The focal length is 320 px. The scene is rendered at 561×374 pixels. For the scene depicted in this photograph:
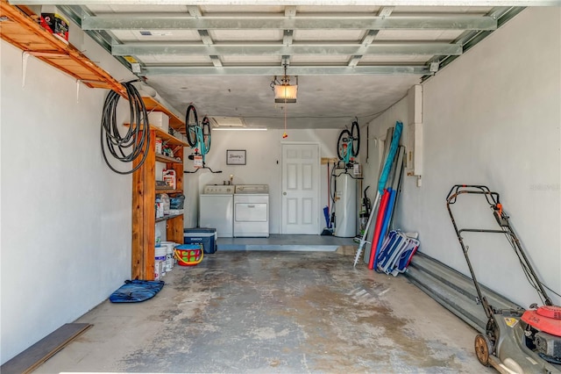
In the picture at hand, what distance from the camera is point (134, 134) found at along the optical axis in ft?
10.0

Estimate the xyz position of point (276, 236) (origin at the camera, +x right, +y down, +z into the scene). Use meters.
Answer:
(-0.08, 1.05, 6.77)

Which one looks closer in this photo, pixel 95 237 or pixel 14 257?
pixel 14 257

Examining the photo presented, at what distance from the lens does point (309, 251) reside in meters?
5.71

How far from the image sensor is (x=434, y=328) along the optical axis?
2.60 meters

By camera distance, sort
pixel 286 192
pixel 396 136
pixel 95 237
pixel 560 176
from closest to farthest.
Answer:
pixel 560 176 < pixel 95 237 < pixel 396 136 < pixel 286 192

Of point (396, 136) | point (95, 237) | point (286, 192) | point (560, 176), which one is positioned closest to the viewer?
point (560, 176)

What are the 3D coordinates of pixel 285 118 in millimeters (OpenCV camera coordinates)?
(90, -1274, 5992)

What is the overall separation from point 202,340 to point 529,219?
246 centimetres

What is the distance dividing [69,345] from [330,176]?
574cm

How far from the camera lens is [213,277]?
4.03 meters

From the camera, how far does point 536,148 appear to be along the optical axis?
2135 millimetres

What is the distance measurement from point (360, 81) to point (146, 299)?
11.3 feet

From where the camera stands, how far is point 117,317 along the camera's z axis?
108 inches

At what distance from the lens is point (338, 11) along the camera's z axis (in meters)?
2.53

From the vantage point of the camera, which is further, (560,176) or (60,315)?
(60,315)

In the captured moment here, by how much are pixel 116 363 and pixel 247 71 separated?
2.94m

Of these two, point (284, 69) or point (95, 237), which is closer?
point (95, 237)

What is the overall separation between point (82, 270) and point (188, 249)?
6.36 ft

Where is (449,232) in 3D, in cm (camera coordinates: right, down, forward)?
(175, 47, 331)

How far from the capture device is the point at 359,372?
1.96 metres

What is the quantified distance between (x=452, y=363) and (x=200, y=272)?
10.2ft

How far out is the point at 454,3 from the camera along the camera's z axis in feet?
5.67
